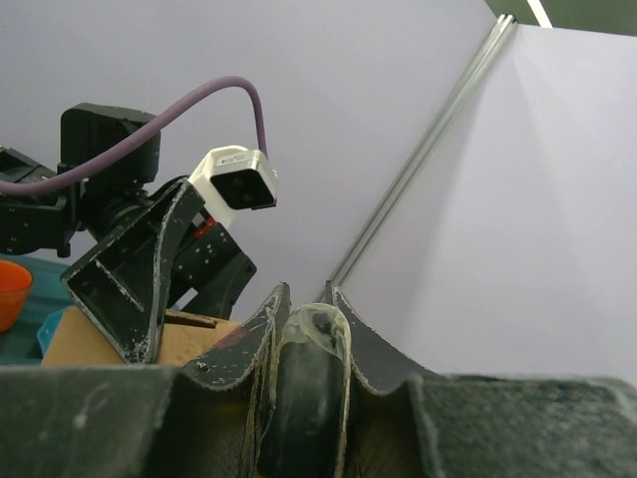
The z-distance from the camera to pixel (x=45, y=258) is 67.4 centimetres.
The distance from the camera to pixel (x=283, y=19) comes out to 66.9 centimetres.
The distance from the camera to pixel (x=351, y=58) is 75.7 centimetres.
Out of pixel (x=567, y=324) and pixel (x=417, y=47), the one further from the camera is pixel (x=417, y=47).
Pixel (x=274, y=88) sits 71.9 centimetres from the camera.
